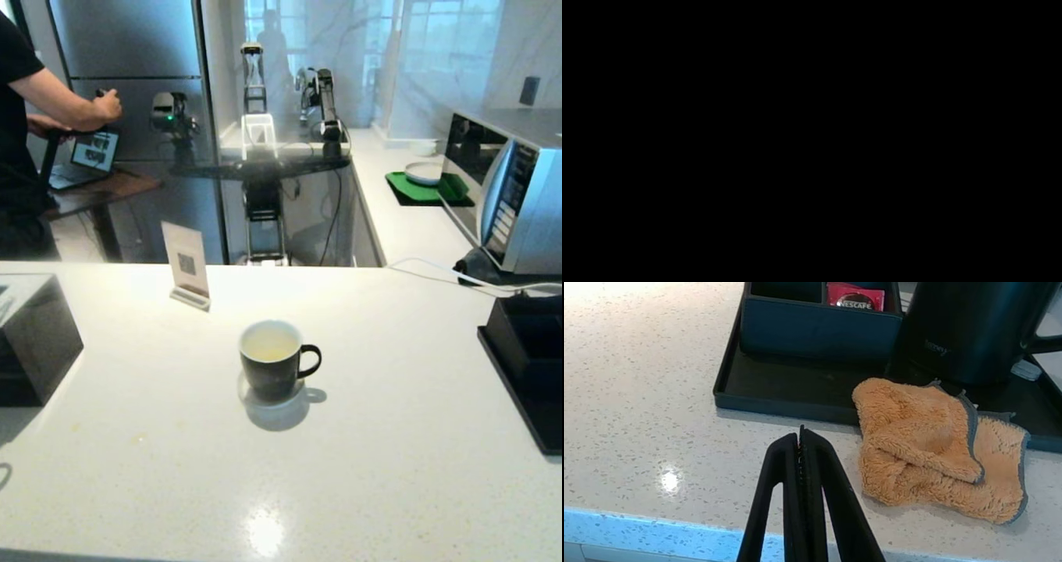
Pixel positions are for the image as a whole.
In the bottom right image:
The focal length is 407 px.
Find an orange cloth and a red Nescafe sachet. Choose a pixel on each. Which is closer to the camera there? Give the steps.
Orange cloth: pixel (930, 447), depth ≈ 28.5 cm
Red Nescafe sachet: pixel (856, 295), depth ≈ 44.0 cm
Compare the depths: 28.5 < 44.0
Answer: orange cloth
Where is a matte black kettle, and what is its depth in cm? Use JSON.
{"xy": [982, 300], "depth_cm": 37.2}
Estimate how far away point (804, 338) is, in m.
0.411
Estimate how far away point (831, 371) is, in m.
0.412
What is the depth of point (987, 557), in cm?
26.1
